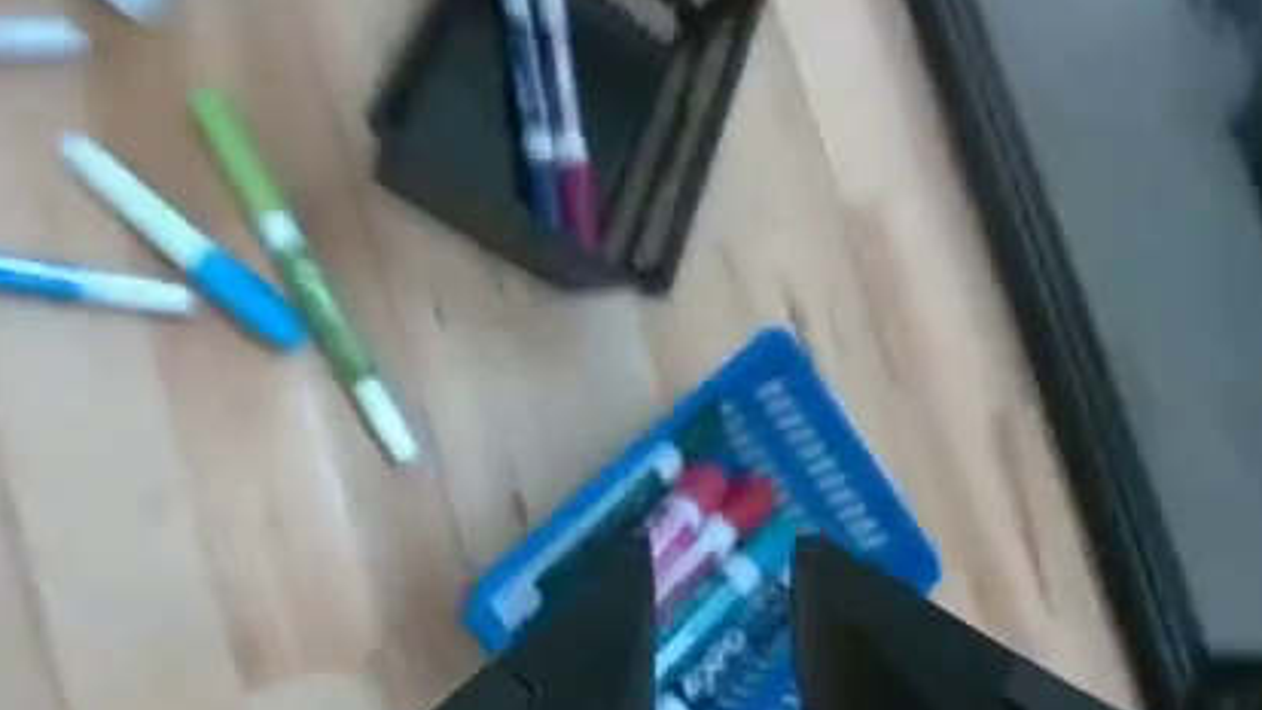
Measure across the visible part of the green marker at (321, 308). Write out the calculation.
Real size ≈ 13.4 cm
Opposite edges: (203, 92), (404, 461)
Size in pixels = √((404 − 203)² + (461 − 92)²) = 420 px
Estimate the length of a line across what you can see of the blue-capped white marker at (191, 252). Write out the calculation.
Real size ≈ 8.8 cm
Opposite edges: (62, 148), (301, 342)
Size in pixels = √((301 − 62)² + (342 − 148)²) = 308 px
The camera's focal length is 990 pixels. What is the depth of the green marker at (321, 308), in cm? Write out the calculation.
Depth = focal length × real size / size in pixels = 990 × 13.4 / 420 = 31.6 cm
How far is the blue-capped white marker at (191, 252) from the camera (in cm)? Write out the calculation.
Depth = focal length × real size / size in pixels = 990 × 8.8 / 308 = 28.3 cm
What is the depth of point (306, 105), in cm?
33.9
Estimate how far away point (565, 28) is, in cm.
40.0
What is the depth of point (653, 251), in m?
0.345
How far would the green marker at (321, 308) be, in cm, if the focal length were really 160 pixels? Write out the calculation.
Depth = focal length × real size / size in pixels = 160 × 13.4 / 420 = 5.1 cm
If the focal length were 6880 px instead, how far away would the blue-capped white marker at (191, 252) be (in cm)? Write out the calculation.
Depth = focal length × real size / size in pixels = 6880 × 8.8 / 308 = 196.6 cm
